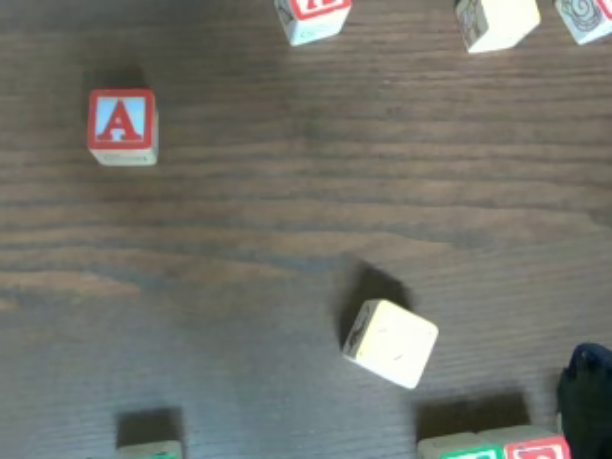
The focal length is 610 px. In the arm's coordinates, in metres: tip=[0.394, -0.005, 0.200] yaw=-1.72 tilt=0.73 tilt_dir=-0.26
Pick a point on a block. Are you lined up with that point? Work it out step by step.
Block: at (394, 334)
Spot straight below the gripper: (218, 348)
Offset right in the image: about 0.078 m
Offset up in the image: about 0.008 m
Image right, in the arm's axes = (cos(yaw), sin(yaw)) = (cos(-1.72), sin(-1.72)) = (-0.149, -0.989)
Image up, in the arm's axes = (-sin(yaw), cos(yaw)) = (0.989, -0.149)
Move = offset right * image right + offset up * image up = 0.078 * (-0.149, -0.989) + 0.008 * (0.989, -0.149) = (-0.004, -0.078) m
Target = tip + move = (0.394, -0.005) + (-0.004, -0.078) = (0.390, -0.083) m
Distance to move = sqrt((-0.004)^2 + (-0.078)^2) = 0.078 m
Lined up (within 0.02 m)? 0.078 >= 0.02, so no
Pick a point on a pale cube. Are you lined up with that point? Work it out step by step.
Pale cube: at (497, 12)
Spot straight below the gripper: (218, 348)
Offset right in the image: about 0.140 m
Offset up in the image: about 0.171 m
Image right, in the arm's axes = (cos(yaw), sin(yaw)) = (cos(-1.72), sin(-1.72)) = (-0.149, -0.989)
Image up, in the arm's axes = (-sin(yaw), cos(yaw)) = (0.989, -0.149)
Move = offset right * image right + offset up * image up = 0.140 * (-0.149, -0.989) + 0.171 * (0.989, -0.149) = (0.148, -0.164) m
Target = tip + move = (0.394, -0.005) + (0.148, -0.164) = (0.542, -0.169) m
Distance to move = sqrt(0.148^2 + (-0.164)^2) = 0.221 m
Lined up (within 0.02 m)? 0.221 >= 0.02, so no
